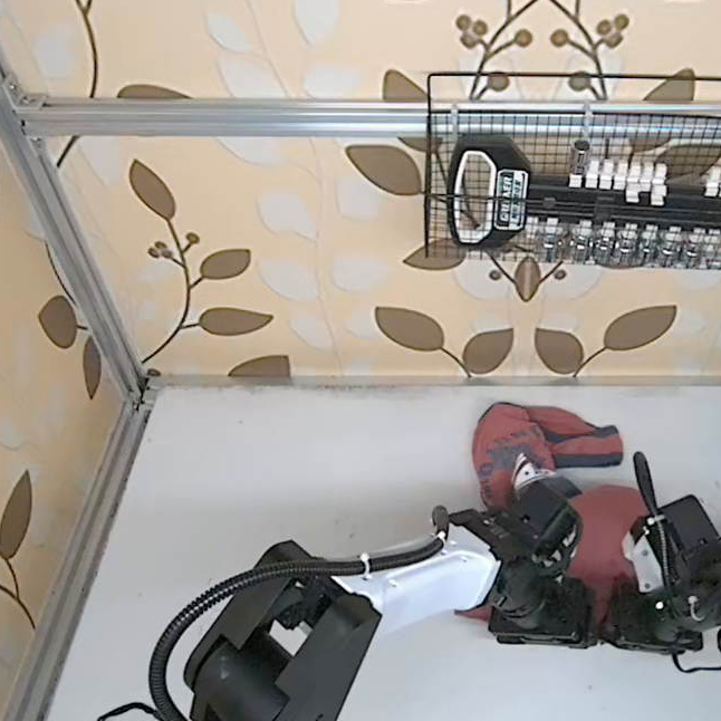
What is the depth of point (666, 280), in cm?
112.4
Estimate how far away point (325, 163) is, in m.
0.991
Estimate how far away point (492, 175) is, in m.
0.829
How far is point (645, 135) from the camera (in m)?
0.932
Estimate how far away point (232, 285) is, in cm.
113.1
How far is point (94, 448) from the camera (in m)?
1.206
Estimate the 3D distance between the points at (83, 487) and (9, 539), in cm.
20.6
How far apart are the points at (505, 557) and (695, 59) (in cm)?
60.2
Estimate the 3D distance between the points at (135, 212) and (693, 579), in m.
0.815
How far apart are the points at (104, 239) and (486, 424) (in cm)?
56.0
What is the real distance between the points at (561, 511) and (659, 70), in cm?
50.7
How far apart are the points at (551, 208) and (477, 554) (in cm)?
39.2
